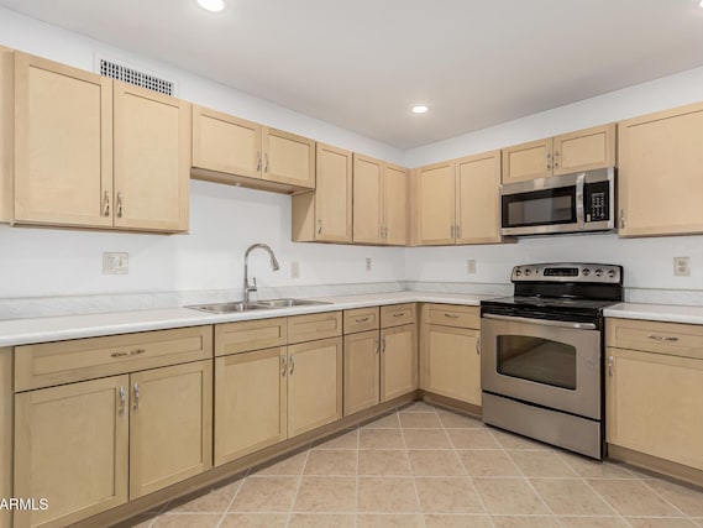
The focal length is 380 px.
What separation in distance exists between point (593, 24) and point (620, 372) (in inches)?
77.1

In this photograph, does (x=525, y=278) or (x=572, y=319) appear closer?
(x=572, y=319)

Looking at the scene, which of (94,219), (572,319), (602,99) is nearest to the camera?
(94,219)

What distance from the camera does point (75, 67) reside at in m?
2.05

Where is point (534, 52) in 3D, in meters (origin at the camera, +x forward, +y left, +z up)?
(2.26, -1.09, 1.26)

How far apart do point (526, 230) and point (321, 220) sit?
158 centimetres

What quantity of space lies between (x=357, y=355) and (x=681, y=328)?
195 centimetres

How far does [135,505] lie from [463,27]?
293 cm

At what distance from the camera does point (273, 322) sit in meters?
2.33

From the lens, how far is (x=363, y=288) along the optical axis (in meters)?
3.73

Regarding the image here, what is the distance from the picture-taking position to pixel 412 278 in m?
4.13

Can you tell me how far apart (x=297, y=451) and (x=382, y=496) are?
716mm

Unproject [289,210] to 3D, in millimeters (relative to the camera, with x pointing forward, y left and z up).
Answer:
(3145, 507, 438)

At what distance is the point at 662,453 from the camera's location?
6.93 ft

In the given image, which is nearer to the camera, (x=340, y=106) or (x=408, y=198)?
(x=340, y=106)

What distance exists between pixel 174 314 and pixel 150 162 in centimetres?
85

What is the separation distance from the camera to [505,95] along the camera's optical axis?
2844 millimetres

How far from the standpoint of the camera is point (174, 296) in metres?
2.47

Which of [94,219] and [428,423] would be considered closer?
[94,219]

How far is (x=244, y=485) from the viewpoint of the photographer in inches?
83.4

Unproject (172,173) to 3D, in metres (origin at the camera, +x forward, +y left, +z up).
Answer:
(2.20, 1.03, 0.52)

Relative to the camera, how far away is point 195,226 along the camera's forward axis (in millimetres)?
2599

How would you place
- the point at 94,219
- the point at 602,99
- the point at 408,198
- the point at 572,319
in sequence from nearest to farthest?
the point at 94,219
the point at 572,319
the point at 602,99
the point at 408,198
